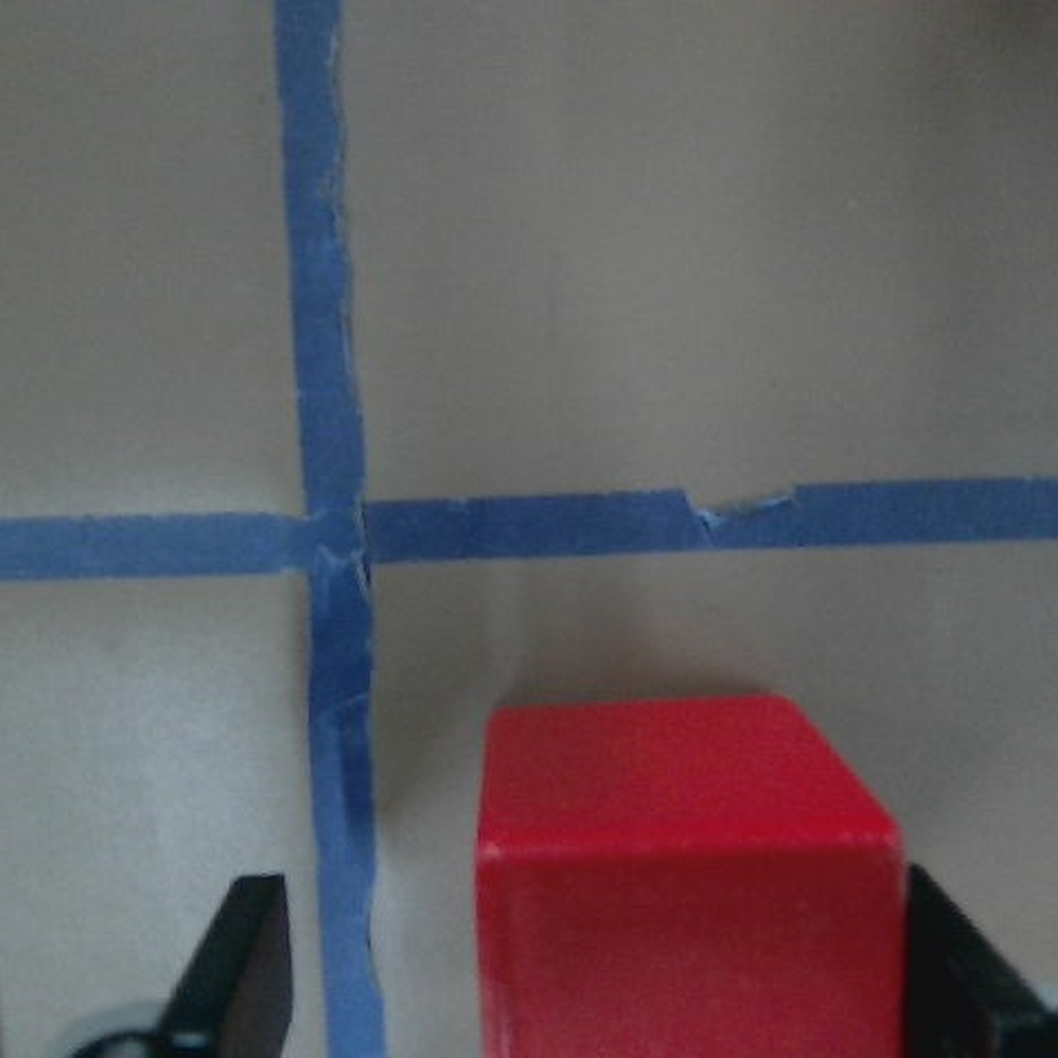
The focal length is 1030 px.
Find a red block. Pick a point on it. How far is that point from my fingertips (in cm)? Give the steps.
Where the fingertips would meet: at (571, 898), depth ≈ 16.0 cm
Red block: at (691, 869), depth ≈ 11.5 cm
Ahead = object depth - fingertip depth = 11.5 - 16.0 = -4.5 cm
Right of the fingertips ≈ 1.0 cm
Down from the fingertips ≈ -1.9 cm
Total distance = sqrt(ahead^2 + right^2 + down^2) = sqrt((-4.5)^2 + 1.0^2 + (-1.9)^2) = 5.0 cm
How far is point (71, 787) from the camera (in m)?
0.17
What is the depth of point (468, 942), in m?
0.17
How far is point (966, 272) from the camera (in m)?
0.15
